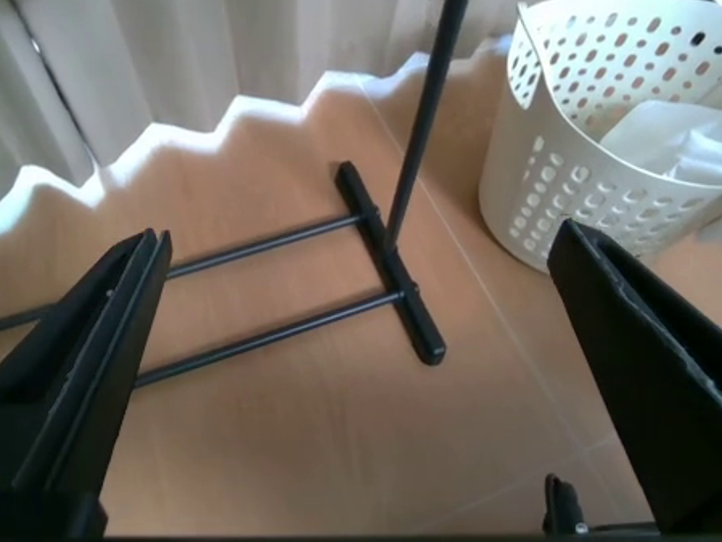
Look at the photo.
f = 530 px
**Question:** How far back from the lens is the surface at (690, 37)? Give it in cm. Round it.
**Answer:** The camera is 88 cm from the surface at (690, 37).

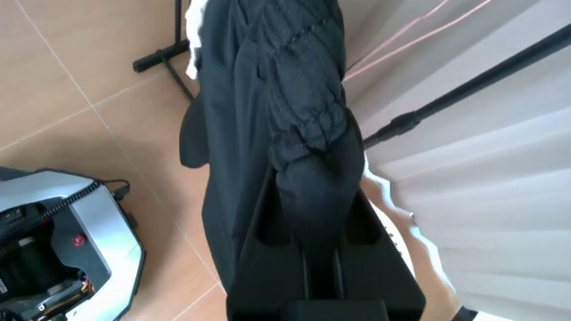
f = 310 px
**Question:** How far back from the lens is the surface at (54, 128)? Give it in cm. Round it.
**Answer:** The camera is 110 cm from the surface at (54, 128).

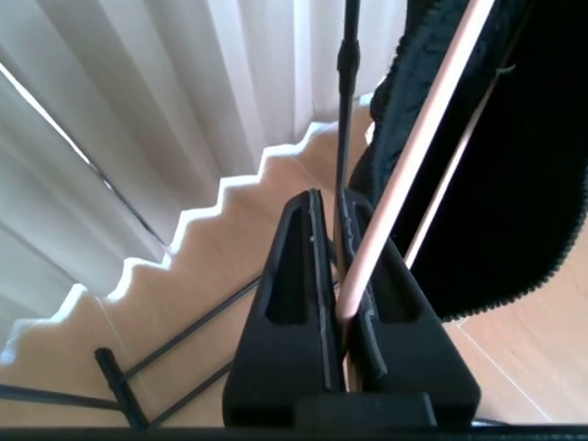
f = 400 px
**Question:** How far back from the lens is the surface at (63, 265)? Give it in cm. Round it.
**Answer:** The camera is 111 cm from the surface at (63, 265).

